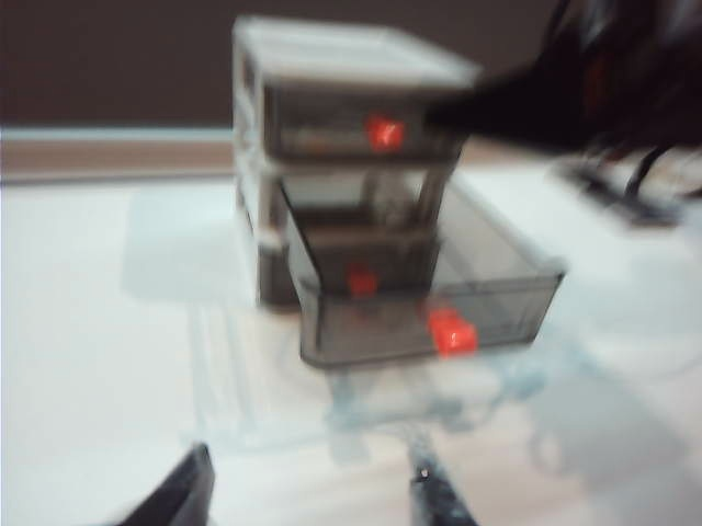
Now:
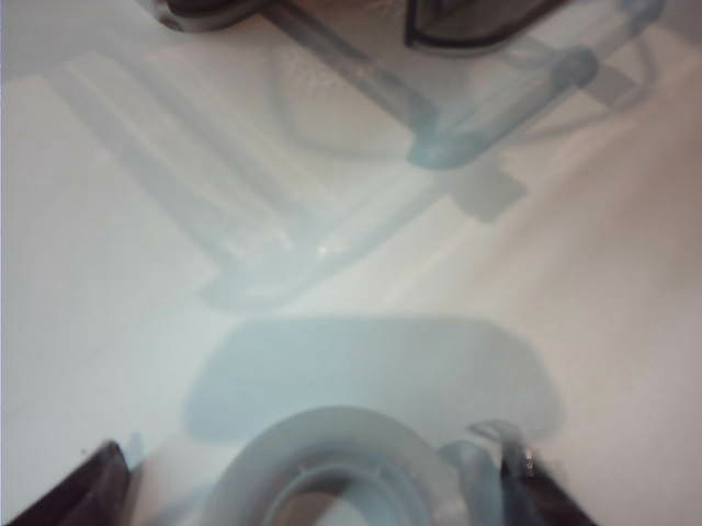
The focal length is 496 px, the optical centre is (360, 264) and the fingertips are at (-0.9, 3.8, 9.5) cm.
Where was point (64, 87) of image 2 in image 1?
[192, 315]
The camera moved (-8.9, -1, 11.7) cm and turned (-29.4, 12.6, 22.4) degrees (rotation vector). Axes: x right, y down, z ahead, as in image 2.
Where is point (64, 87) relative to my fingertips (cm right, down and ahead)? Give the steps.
Match in image 1: (192, 315)
Lens distortion: small
Without the rotation = (192, 315) rotated by (29.4, -12.6, -22.4) degrees = (32, 144)
Disparity in y = 144 - 87 = 57 px
Pixels from centre = 144 - 264 = -120 px
Depth = (focal length · move down - pixels from centre · move ahead) / disparity = (496 · (-1) - (-120) · 11.7) / 57 = (-496 - (-1404)) / 57 = 908 / 57 = 15.9 cm
Right of the camera = (x - centre x) · depth / focal length = (64 - 360) · 15.9 / 496 = -9.5 cm
Down from the camera = (y - centre y) · depth / focal length = (87 - 264) · 15.9 / 496 = -5.7 cm
From the fingertips = (right, down, depth) - fingertips = (-9.5, -5.7, 15.9) - (-0.9, 3.8, 9.5) = (-8.6, -9.5, 6.4) cm
Would the fingertips close on that exact spot? no
